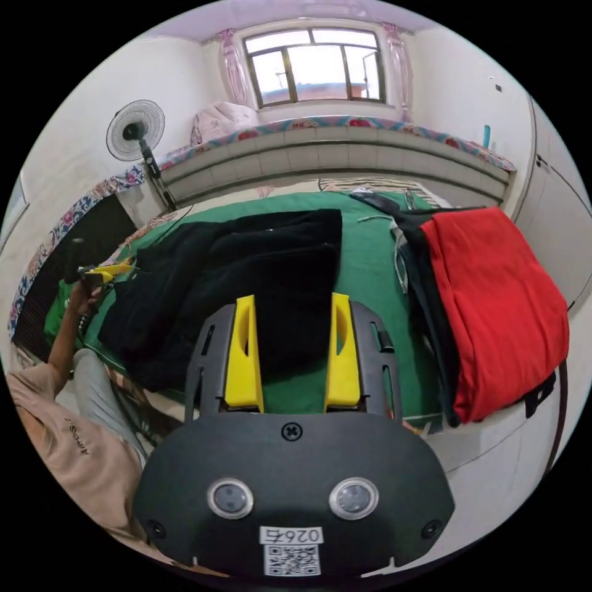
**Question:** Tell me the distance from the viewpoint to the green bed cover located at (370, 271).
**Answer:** 15.7 inches

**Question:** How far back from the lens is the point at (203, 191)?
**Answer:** 54.1 inches

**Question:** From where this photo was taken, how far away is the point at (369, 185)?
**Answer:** 28.2 inches

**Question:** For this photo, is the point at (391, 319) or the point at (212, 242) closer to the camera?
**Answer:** the point at (391, 319)

